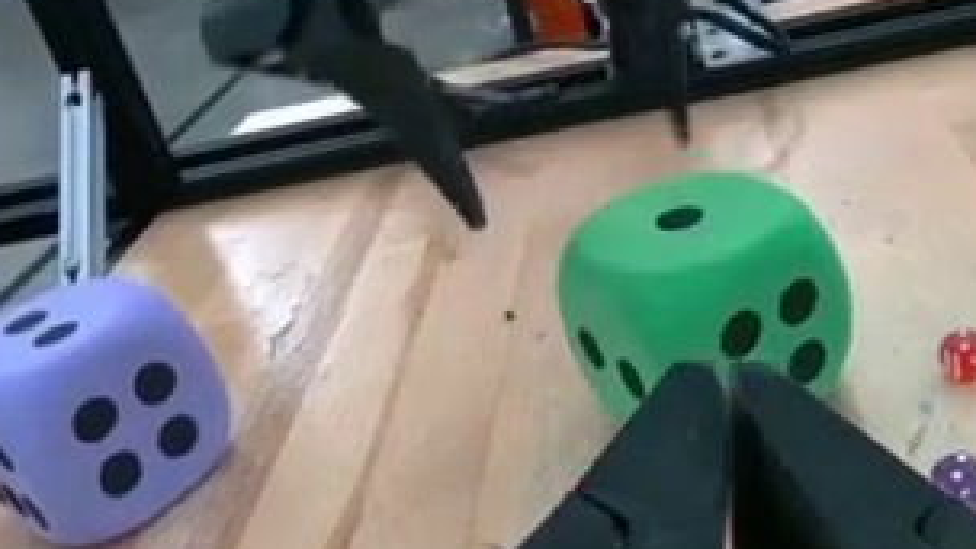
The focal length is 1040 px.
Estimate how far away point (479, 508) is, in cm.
37.8
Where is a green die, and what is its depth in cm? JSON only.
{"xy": [698, 264], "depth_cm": 32.8}
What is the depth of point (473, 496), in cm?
38.6
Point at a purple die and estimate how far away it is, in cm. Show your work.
Pixel: (85, 409)
Edge pixels: (23, 307), (160, 513)
Apparent size = √((160 - 23)² + (513 - 307)²) = 247 px
Physical size ≈ 9.7 cm
Distance from the camera = focal length × physical size / apparent size = 1040 × 9.7 / 247 = 40.8 cm
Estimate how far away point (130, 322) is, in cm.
39.7
